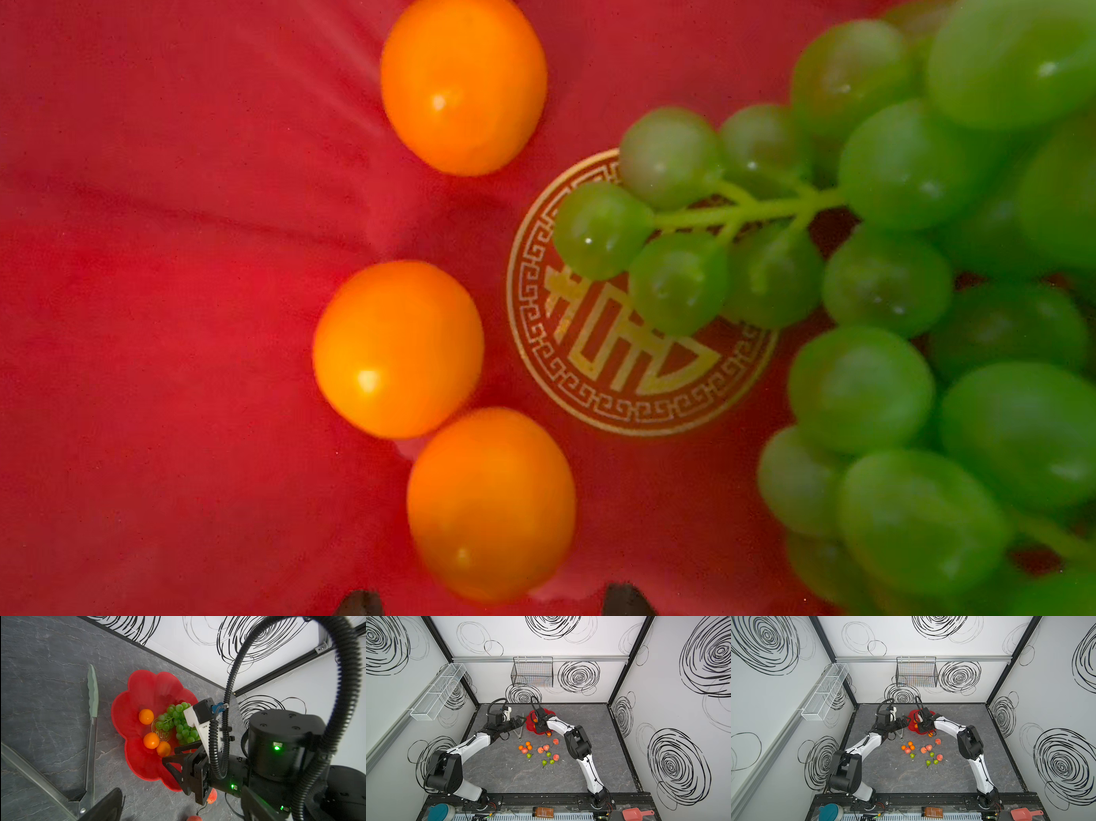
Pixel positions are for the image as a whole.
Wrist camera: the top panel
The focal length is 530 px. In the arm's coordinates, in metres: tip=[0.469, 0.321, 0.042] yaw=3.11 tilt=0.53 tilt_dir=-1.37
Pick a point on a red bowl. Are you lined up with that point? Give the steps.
Red bowl: at (117, 332)
Spot straight below the gripper: (484, 613)
Gap right in the picture ~ -0.069 m
Gap up in the picture ~ 0.048 m
Picture right, in the arm's axes = (cos(yaw), sin(yaw)) = (cos(3.11), sin(3.11)) = (-1.000, 0.032)
Picture up, in the arm's axes = (-sin(yaw), cos(yaw)) = (-0.032, -1.000)
Move = gap right * picture right + gap up * picture up = -0.069 * (-1.000, 0.032) + 0.048 * (-0.032, -1.000) = (0.067, -0.050) m
Target = tip + move = (0.469, 0.321) + (0.067, -0.050) = (0.536, 0.271) m
Distance to move = sqrt(0.067**2 + (-0.050)**2) = 0.084 m
Lined up (within 0.02 m)? 0.084 >= 0.02, so no
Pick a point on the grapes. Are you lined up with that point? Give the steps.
Grapes: at (939, 332)
Spot straight below the gripper: (484, 613)
Gap right in the picture ~ 0.076 m
Gap up in the picture ~ 0.047 m
Picture right, in the arm's axes = (cos(yaw), sin(yaw)) = (cos(3.11), sin(3.11)) = (-1.000, 0.032)
Picture up, in the arm's axes = (-sin(yaw), cos(yaw)) = (-0.032, -1.000)
Move = gap right * picture right + gap up * picture up = 0.076 * (-1.000, 0.032) + 0.047 * (-0.032, -1.000) = (-0.078, -0.045) m
Target = tip + move = (0.469, 0.321) + (-0.078, -0.045) = (0.391, 0.276) m
Distance to move = sqrt((-0.078)**2 + (-0.045)**2) = 0.090 m
Lined up (within 0.02 m)? 0.090 >= 0.02, so no
